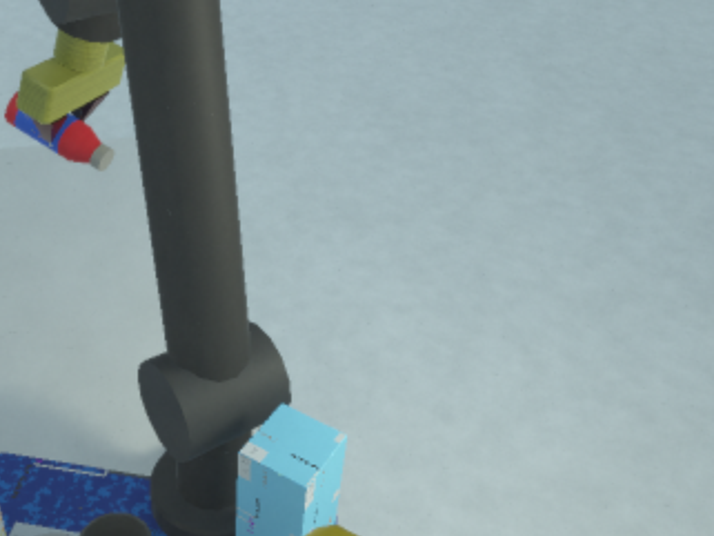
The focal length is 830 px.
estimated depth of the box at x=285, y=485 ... 71.8 cm
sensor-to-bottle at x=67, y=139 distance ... 91.8 cm
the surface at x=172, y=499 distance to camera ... 87.7 cm
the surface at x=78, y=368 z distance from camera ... 106.5 cm
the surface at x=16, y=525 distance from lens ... 86.4 cm
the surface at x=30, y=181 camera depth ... 141.9 cm
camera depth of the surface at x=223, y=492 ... 86.1 cm
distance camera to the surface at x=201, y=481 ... 84.6 cm
